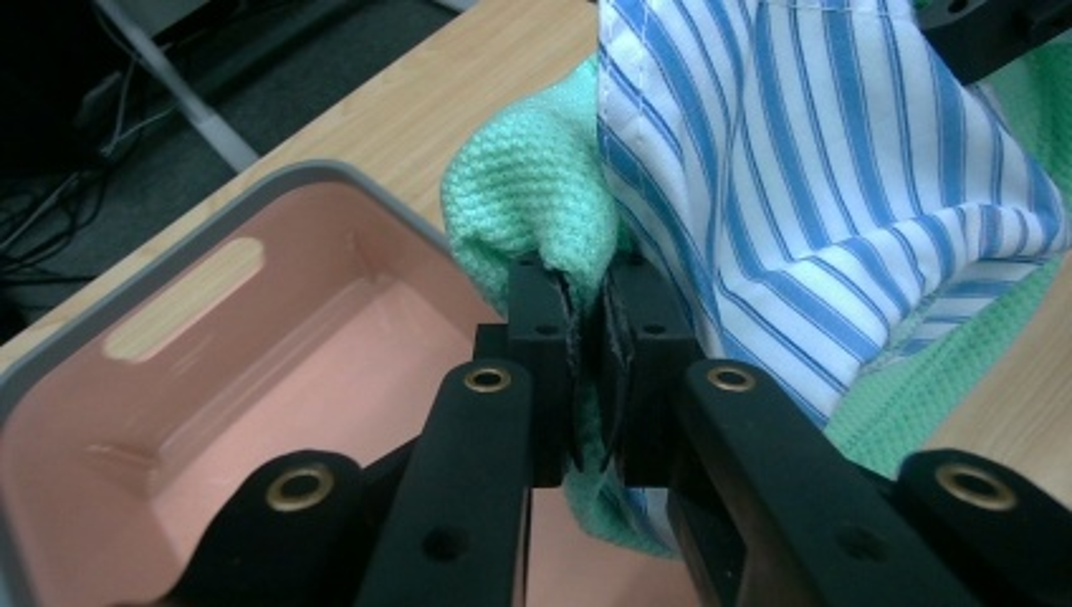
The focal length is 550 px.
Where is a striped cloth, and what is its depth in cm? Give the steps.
Position in the image: (835, 196)
Edges: (652, 256), (933, 54)
Size in pixels = √((933 − 652)² + (256 − 54)²) = 346 px
Actual size ≈ 6.6 cm
Distance from the camera = focal length × actual size / size in pixels = 550 × 6.6 / 346 = 10.5 cm
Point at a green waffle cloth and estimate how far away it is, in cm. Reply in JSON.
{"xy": [527, 196], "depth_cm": 10.2}
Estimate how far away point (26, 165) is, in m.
1.345
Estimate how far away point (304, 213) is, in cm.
28.1
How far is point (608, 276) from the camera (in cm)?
9.9
